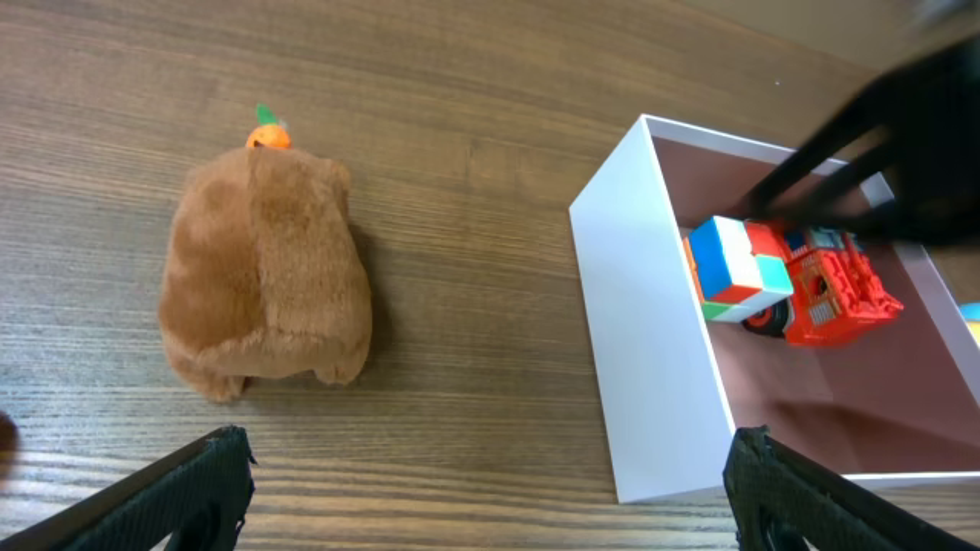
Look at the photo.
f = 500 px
For the fingertips to be even with the brown plush toy, the arm must advance 8.3 cm.
Along where the gripper points, the separation between its tips and the box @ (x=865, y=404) is 17.1 cm.
